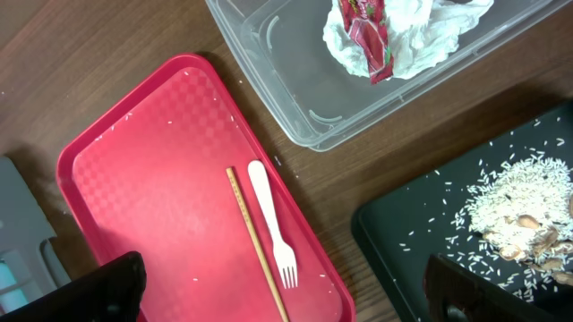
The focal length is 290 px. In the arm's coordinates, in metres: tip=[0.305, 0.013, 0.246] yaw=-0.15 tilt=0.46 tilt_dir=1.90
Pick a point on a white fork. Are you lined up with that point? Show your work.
White fork: pixel (285, 259)
Spot straight below the gripper: (333, 184)
Gap right in the picture ≈ -0.057 m
Gap up in the picture ≈ -0.094 m
Picture right, in the arm's axes = (cos(yaw), sin(yaw)) = (cos(-0.15), sin(-0.15)) = (0.989, -0.149)
Picture up, in the arm's axes = (-sin(yaw), cos(yaw)) = (0.149, 0.989)
Move = gap right × picture right + gap up × picture up = -0.057 × (0.989, -0.149) + (-0.094) × (0.149, 0.989) = (-0.070, -0.084) m
New position = tip + move = (0.305, 0.013) + (-0.070, -0.084) = (0.235, -0.071) m
Distance to move = √((-0.070)² + (-0.084)²) = 0.109 m
Lined up (within 0.02 m)? 0.109 ≥ 0.02, so no
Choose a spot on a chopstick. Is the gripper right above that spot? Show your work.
Chopstick: pixel (229, 169)
Spot straight below the gripper: (333, 184)
Gap right in the picture ≈ -0.132 m
Gap up in the picture ≈ 0.015 m
Picture right, in the arm's axes = (cos(yaw), sin(yaw)) = (cos(-0.15), sin(-0.15)) = (0.989, -0.149)
Picture up, in the arm's axes = (-sin(yaw), cos(yaw)) = (0.149, 0.989)
Move = gap right × picture right + gap up × picture up = -0.132 × (0.989, -0.149) + 0.015 × (0.149, 0.989) = (-0.128, 0.035) m
New position = tip + move = (0.305, 0.013) + (-0.128, 0.035) = (0.177, 0.048) m
Distance to move = √((-0.128)² + 0.035²) = 0.133 m
Lined up (within 0.02 m)? 0.133 ≥ 0.02, so no
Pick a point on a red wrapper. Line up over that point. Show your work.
Red wrapper: pixel (372, 21)
Spot straight below the gripper: (333, 184)
Gap right in the picture ≈ 0.040 m
Gap up in the picture ≈ 0.171 m
Picture right, in the arm's axes = (cos(yaw), sin(yaw)) = (cos(-0.15), sin(-0.15)) = (0.989, -0.149)
Picture up, in the arm's axes = (-sin(yaw), cos(yaw)) = (0.149, 0.989)
Move = gap right × picture right + gap up × picture up = 0.040 × (0.989, -0.149) + 0.171 × (0.149, 0.989) = (0.065, 0.163) m
New position = tip + move = (0.305, 0.013) + (0.065, 0.163) = (0.370, 0.176) m
Distance to move = √(0.065² + 0.163²) = 0.175 m
Lined up before the move (within 0.02 m)? 0.175 ≥ 0.02, so no
